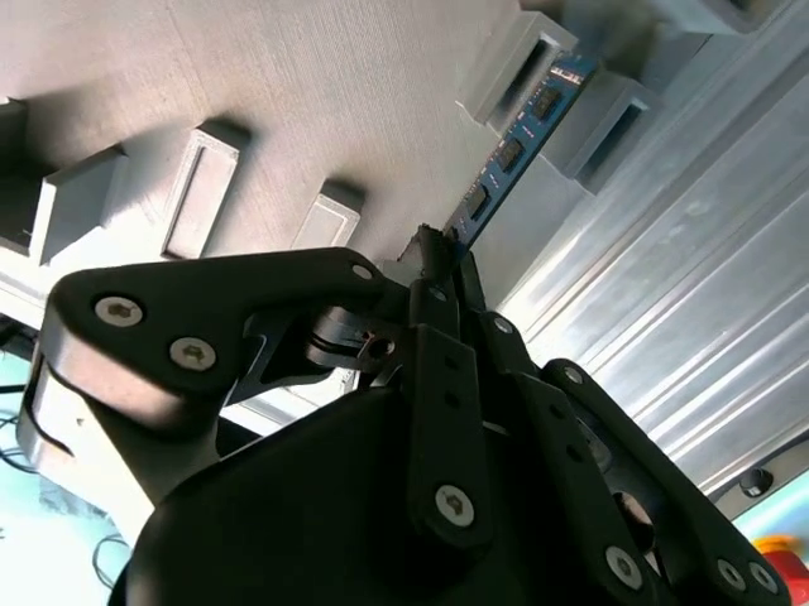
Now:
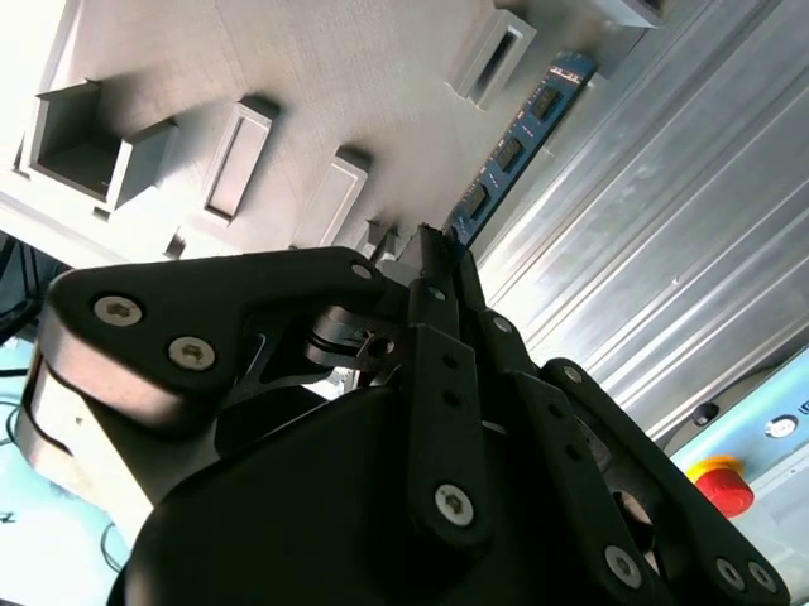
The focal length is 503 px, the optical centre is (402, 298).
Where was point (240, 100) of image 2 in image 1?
[201, 125]
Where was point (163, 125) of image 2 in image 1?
[108, 154]
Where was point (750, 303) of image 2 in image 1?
out of view
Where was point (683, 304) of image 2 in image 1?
[733, 359]
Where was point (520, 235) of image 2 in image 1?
[544, 282]
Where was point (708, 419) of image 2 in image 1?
[761, 491]
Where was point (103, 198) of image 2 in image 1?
[25, 250]
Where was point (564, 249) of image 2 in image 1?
[595, 298]
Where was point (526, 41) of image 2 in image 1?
[563, 51]
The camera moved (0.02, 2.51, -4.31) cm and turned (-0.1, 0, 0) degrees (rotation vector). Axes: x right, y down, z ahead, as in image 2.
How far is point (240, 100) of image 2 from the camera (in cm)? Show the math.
Match in image 1: (201, 125)
Lens distortion: small
Without the rotation = (201, 125) rotated by (0.1, 0, 0) degrees = (201, 124)
Disparity in x = 201 - 240 = -39 px
Pixels from centre = 201 - 402 = -201 px
Depth = (focal length * move right - pixels from centre * move ahead) / disparity = (503 * 0.02 - (-201) * (-4.31)) / (-39) = (10.06 - 866.31) / (-39) = -856.25 / (-39) = 22.0 cm
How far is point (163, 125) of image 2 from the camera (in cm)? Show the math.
Match in image 1: (108, 154)
Lens distortion: small
Without the rotation = (108, 154) rotated by (0.1, 0, 0) degrees = (108, 153)
Disparity in x = 108 - 163 = -55 px
Pixels from centre = 108 - 402 = -294 px
Depth = (focal length * move right - pixels from centre * move ahead) / disparity = (503 * 0.02 - (-294) * (-4.31)) / (-55) = (10.06 - 1267.14) / (-55) = -1257.08 / (-55) = 22.9 cm
